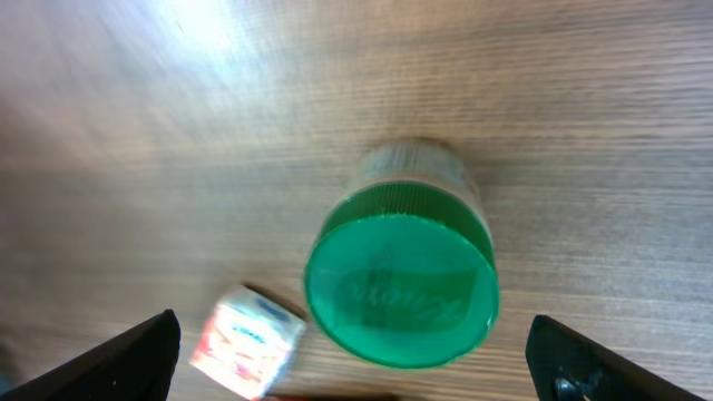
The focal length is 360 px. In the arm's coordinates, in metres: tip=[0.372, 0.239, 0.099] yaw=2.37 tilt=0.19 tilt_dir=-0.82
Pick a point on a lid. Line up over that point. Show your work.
Lid: at (402, 287)
Where the gripper would land: (368, 273)
Offset right in the picture ≈ 0.011 m
Offset up in the picture ≈ -0.003 m
Picture right, in the arm's axes = (cos(yaw), sin(yaw)) = (cos(2.37), sin(2.37)) = (-0.717, 0.697)
Picture up, in the arm's axes = (-sin(yaw), cos(yaw)) = (-0.697, -0.717)
Move = offset right · picture right + offset up · picture up = 0.011 · (-0.717, 0.697) + (-0.003) · (-0.697, -0.717) = (-0.006, 0.010) m
New position = tip + move = (0.372, 0.239) + (-0.006, 0.010) = (0.366, 0.249) m
Length of the move = √((-0.006)² + 0.010²) = 0.012 m
Lined up before moving (within 0.02 m)? 0.012 < 0.02, so yes
